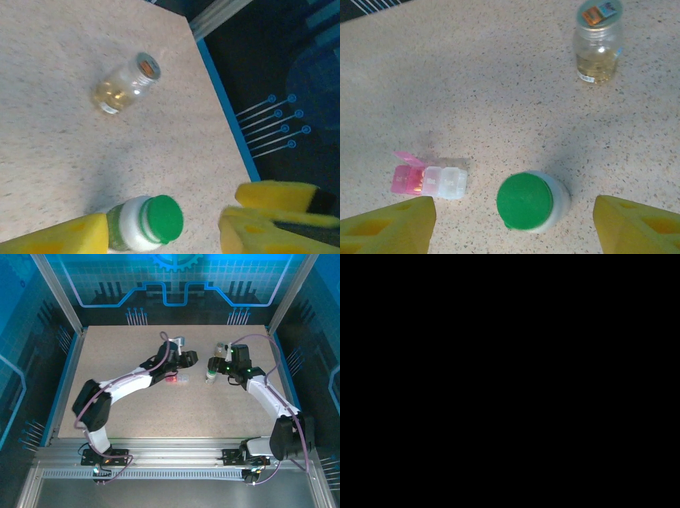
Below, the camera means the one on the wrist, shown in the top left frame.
The gripper's remaining advance to be level with the bottle at (147,224) is 9.0 cm.
In the left-right direction, the bottle at (147,224) is displaced from the claw by 1.4 cm left.
Along the gripper's pointing direction, the vial at (123,87) lies ahead of the fingertips by 23.8 cm.
In this image, the vial at (123,87) sits on the gripper's left.
